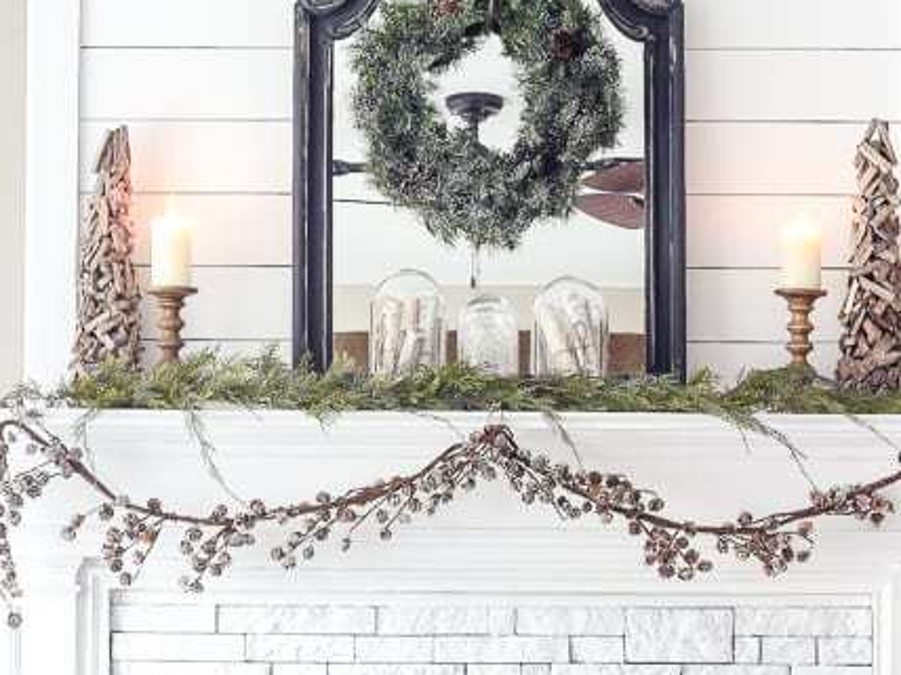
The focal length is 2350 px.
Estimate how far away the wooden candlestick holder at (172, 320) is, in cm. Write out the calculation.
Opposite edges: (172, 285), (176, 363)
Real span ≈ 16.0 cm
Apparent span = √((176 − 172)² + (363 − 285)²) = 78 px
Distance = focal length × real span / apparent span = 2350 × 16.0 / 78 = 482.1 cm
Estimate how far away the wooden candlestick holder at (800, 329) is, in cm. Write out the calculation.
Opposite edges: (800, 288), (800, 372)
Real span ≈ 17.2 cm
Apparent span = 372 − 288 = 84 px
Distance = focal length × real span / apparent span = 2350 × 17.2 / 84 = 481.2 cm
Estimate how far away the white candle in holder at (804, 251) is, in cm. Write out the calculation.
Opposite edges: (802, 218), (802, 292)
Real span ≈ 15.2 cm
Apparent span = 292 − 218 = 74 px
Distance = focal length × real span / apparent span = 2350 × 15.2 / 74 = 482.7 cm
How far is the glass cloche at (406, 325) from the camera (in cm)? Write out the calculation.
Opposite edges: (406, 270), (406, 377)
Real span ≈ 22.2 cm
Apparent span = 377 − 270 = 107 px
Distance = focal length × real span / apparent span = 2350 × 22.2 / 107 = 487.6 cm
